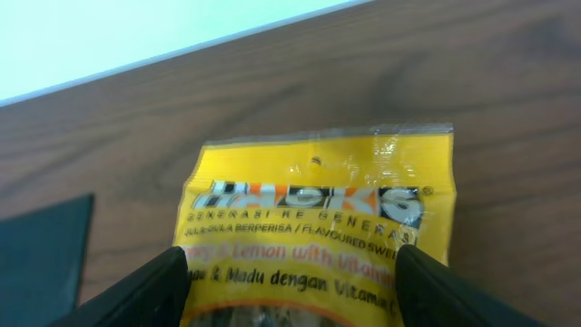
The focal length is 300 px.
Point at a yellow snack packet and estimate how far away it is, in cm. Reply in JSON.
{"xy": [305, 204], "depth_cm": 10.7}
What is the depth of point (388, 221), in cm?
9.8
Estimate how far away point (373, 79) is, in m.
0.17
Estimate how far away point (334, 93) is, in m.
0.17
